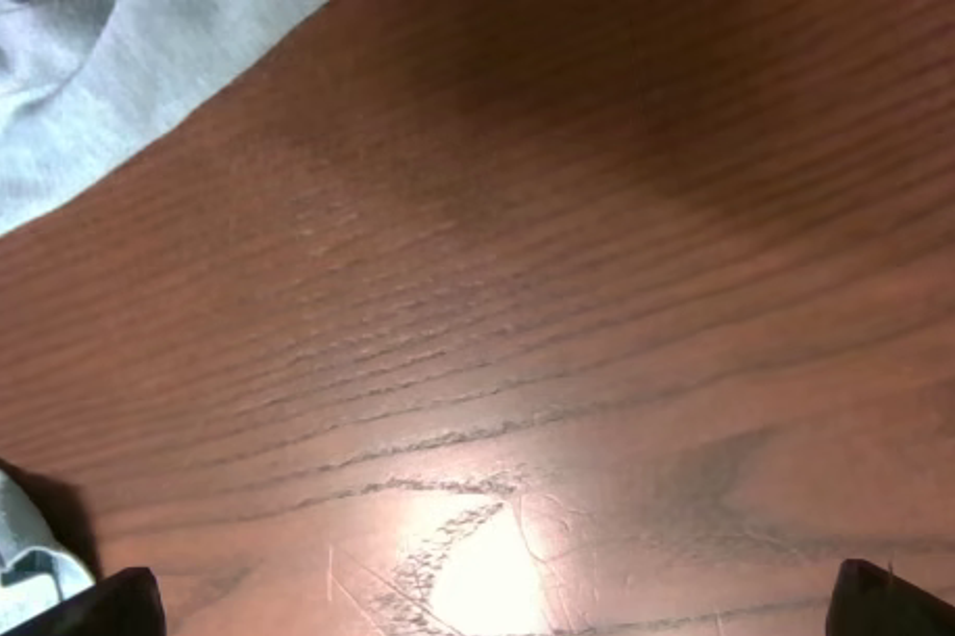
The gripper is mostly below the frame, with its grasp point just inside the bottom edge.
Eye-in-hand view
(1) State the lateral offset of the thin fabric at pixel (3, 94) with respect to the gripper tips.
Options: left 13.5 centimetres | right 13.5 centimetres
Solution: left 13.5 centimetres
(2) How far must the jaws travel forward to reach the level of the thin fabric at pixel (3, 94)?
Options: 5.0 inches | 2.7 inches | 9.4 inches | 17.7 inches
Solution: 5.0 inches
